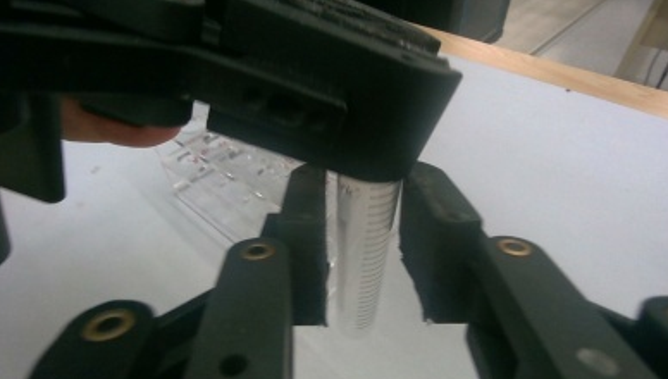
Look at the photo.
**Work out how far the point at <310, 292> is from the camera's viewpoint. Answer in cm. Answer in a sentence.**
The camera depth at the point at <310, 292> is 7.8cm.

**What's the camera's distance to the point at <618, 204> in cm? Answer in a sentence.**
From the viewpoint of this photo, the point at <618, 204> is 25.9cm away.

**Give the depth of the point at <620, 219> relative to the camera. Answer in cm. Answer in a sentence.**
In this image, the depth of the point at <620, 219> is roughly 24.9cm.

**What is the depth value of the point at <493, 26> in cm? Answer in a sentence.**
The point at <493, 26> lies at roughly 181.4cm from the camera.

**please estimate depth for the point at <606, 259>
Answer in cm. Answer in a sentence.**
The point at <606, 259> lies at roughly 22.7cm from the camera.

**Which is nearest the camera out of the point at <555, 52> and the point at <481, 30>? Answer in a sentence.**
The nearer to the camera, of the point at <555, 52> and the point at <481, 30>, is the point at <481, 30>.

**Find the real distance, not the image one, between the point at <481, 30> and the point at <618, 204>. Answer in cm. Answer in a sentence.**
The estimated distance from the point at <618, 204> to the point at <481, 30> is 171.1cm.

